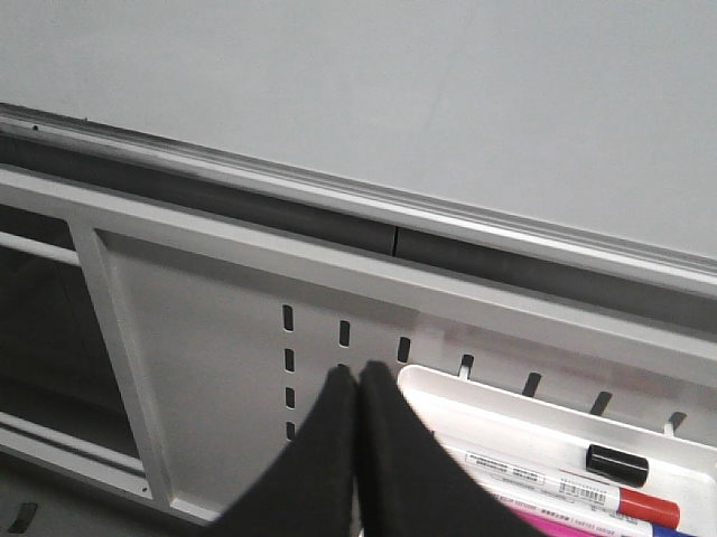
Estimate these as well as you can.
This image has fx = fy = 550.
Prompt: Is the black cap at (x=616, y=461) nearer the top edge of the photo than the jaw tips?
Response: No.

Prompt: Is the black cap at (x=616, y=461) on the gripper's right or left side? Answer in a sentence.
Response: For alignment with the black cap at (x=616, y=461), the direction of travel is right.

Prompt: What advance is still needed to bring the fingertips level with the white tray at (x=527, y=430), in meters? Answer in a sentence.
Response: The along-axis distance from the fingertips to the white tray at (x=527, y=430) works out to 0.181 m.

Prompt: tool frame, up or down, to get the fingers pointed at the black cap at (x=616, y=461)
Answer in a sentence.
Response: In the tool frame, pointing straight at the black cap at (x=616, y=461) requires the gripper to move down.

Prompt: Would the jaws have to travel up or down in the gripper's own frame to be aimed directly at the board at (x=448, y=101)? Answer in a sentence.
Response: In the gripper's frame, pointing straight at the board at (x=448, y=101) requires the gripper to move up.

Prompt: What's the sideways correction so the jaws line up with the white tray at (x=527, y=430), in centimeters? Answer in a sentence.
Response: With respect to the gripper tips, the lateral displacement of the white tray at (x=527, y=430) is 10.3 cm to the right.

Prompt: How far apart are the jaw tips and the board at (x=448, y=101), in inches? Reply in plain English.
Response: Straight-line range from the fingertips to the board at (x=448, y=101): 6.6 in.

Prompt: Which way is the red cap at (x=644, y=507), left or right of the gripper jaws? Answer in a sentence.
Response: Relative to the end effector, the red cap at (x=644, y=507) falls on the right.

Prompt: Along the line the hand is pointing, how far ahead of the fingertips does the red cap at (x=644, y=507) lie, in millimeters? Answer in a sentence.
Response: The approach depth from the fingertips to the red cap at (x=644, y=507) is about 133 mm.

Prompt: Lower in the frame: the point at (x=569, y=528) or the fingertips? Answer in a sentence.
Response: In the frame, the point at (x=569, y=528) appears lower than the fingertips.

